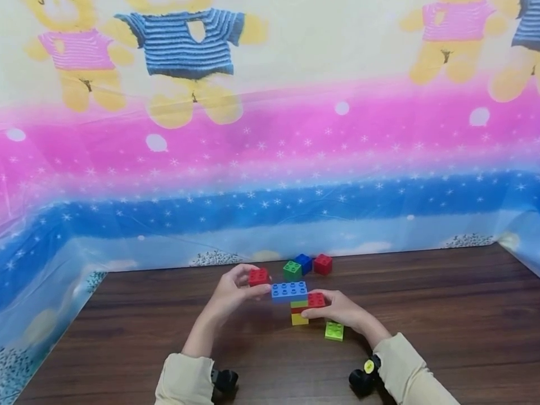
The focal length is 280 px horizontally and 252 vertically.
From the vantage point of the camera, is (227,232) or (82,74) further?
(227,232)

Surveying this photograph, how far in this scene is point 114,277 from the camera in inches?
27.73

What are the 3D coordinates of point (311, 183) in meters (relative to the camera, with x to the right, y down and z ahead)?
(0.090, -0.047, 0.613)

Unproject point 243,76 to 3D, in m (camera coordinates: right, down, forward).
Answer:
(-0.046, -0.247, 0.499)

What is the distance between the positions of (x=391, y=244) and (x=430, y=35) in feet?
1.59

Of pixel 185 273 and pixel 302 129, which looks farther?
pixel 185 273

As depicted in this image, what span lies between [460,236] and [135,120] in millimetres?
779

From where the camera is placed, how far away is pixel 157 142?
54.4cm

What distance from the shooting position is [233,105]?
52.1 cm

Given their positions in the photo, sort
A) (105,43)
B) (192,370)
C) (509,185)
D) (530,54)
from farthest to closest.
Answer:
1. (509,185)
2. (530,54)
3. (105,43)
4. (192,370)

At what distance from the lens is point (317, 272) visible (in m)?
0.66

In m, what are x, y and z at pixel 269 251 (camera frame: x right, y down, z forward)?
(0.000, 0.136, 0.696)

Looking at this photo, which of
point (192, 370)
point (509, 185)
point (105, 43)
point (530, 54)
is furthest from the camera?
point (509, 185)

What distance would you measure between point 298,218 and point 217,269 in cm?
26.1

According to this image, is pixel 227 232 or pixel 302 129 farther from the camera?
pixel 227 232

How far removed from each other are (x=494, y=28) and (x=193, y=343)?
0.75m

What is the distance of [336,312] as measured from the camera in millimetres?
494

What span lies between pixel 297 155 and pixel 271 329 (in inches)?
15.19

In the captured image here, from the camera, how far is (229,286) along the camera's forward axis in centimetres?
46.6

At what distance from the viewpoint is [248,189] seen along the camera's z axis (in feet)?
2.02

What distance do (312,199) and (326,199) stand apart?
1.28 inches

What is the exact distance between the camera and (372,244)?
0.69 metres

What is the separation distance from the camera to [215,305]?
0.43 metres
